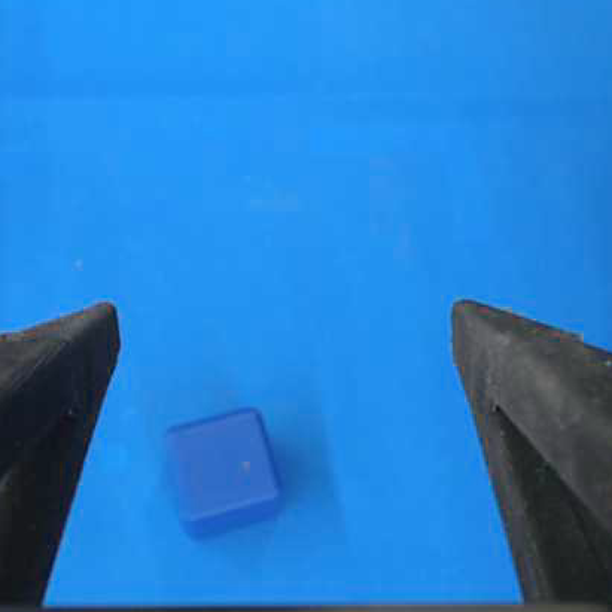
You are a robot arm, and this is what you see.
Side to side, the width of the block at [221, 472] is about 4 centimeters.
